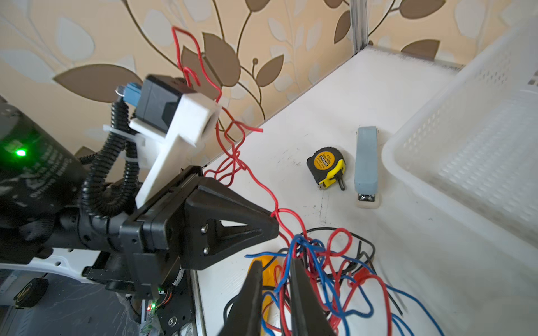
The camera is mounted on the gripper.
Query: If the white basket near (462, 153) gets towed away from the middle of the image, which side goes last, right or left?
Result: Left.
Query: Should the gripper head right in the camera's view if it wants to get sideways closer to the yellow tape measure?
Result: Yes.
